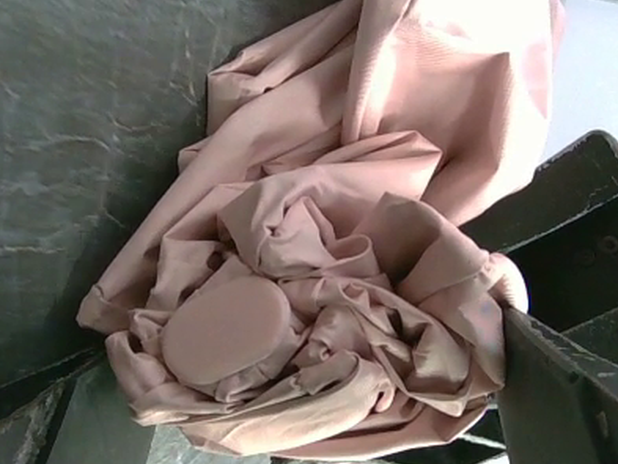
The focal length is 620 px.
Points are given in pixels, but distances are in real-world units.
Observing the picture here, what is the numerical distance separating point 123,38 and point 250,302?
0.052m

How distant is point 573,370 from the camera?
0.100 m

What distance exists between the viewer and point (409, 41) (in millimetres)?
137

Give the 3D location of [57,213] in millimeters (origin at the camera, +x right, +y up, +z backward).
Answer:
(-44, 3, -110)

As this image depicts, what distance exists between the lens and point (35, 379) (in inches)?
4.02

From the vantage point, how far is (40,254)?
0.109 m

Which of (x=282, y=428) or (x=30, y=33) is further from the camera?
(x=282, y=428)

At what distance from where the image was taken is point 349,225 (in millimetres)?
131

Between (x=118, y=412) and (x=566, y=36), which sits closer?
(x=118, y=412)

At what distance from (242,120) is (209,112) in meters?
0.012

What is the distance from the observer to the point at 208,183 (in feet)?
0.424

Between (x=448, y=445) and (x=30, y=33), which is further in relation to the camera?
(x=448, y=445)

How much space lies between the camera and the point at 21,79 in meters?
0.094

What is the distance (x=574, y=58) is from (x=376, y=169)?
833 mm

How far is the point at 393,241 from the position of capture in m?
0.126

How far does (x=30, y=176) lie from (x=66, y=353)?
0.040m

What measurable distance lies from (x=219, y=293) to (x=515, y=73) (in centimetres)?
8.5

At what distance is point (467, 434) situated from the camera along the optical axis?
0.181 meters

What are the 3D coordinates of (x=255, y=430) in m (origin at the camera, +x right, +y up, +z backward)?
(-0.010, -0.037, -0.115)

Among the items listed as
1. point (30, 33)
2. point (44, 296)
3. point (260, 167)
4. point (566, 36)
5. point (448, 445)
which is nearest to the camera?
point (30, 33)

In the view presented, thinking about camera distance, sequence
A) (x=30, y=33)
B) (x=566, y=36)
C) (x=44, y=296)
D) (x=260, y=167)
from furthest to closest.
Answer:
(x=566, y=36), (x=260, y=167), (x=44, y=296), (x=30, y=33)

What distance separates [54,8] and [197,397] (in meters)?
0.068

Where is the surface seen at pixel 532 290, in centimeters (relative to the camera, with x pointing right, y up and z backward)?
(7.1, -1.9, -19.3)
